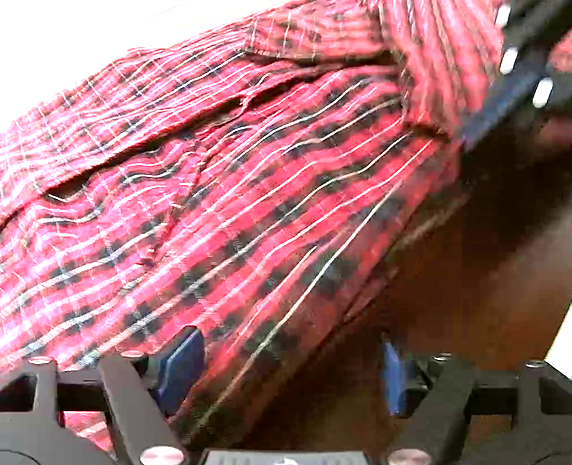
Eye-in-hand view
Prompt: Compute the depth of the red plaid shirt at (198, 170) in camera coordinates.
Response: 0.285 m

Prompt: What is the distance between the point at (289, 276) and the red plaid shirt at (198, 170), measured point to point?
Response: 0.119 m

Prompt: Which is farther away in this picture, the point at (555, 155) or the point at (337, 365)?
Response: The point at (555, 155)

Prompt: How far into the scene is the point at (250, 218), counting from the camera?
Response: 0.243 m

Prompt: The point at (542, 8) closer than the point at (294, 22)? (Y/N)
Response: Y

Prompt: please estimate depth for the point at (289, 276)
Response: 0.205 m

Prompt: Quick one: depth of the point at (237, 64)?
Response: 0.389 m

